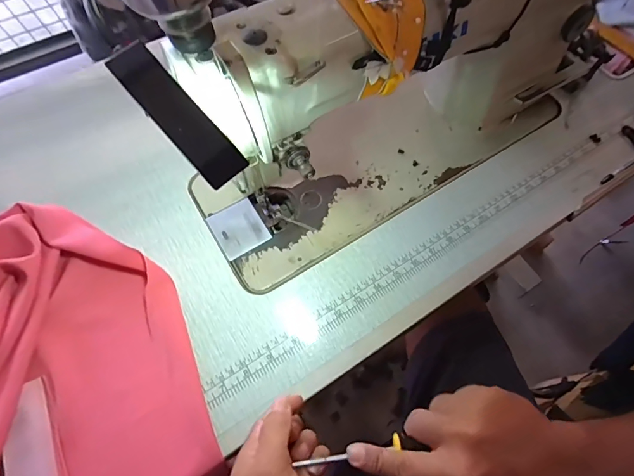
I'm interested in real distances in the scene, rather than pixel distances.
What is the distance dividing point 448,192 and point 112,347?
0.392 m

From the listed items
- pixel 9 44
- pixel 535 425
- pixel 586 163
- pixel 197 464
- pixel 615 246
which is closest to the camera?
pixel 535 425

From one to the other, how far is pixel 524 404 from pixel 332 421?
823 mm

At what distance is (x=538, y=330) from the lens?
100.7 centimetres

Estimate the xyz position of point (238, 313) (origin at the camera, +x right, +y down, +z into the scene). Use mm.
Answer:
(-79, 78, 427)

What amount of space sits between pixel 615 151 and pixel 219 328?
0.524 meters

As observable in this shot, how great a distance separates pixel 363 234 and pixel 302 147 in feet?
0.468

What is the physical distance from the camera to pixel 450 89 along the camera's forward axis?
471mm

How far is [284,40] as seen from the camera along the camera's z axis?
282mm

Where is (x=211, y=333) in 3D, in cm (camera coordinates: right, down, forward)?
(-10.5, 9.6, 42.1)

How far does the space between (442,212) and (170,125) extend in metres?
0.327

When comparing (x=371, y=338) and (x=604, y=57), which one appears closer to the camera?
(x=371, y=338)

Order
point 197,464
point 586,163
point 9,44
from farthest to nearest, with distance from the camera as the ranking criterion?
1. point 9,44
2. point 586,163
3. point 197,464

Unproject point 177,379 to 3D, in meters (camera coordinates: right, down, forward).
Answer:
(-0.131, 0.135, 0.401)

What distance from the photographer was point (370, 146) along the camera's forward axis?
1.620ft

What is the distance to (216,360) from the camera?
40.8 cm

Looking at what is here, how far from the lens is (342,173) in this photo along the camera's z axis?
0.487m

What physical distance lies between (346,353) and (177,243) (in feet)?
0.741

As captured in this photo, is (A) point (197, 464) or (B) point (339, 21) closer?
(B) point (339, 21)

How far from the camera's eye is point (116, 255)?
443 millimetres

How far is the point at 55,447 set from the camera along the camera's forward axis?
386 mm

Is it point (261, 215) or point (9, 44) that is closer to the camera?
point (261, 215)

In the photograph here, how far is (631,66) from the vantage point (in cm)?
51.5
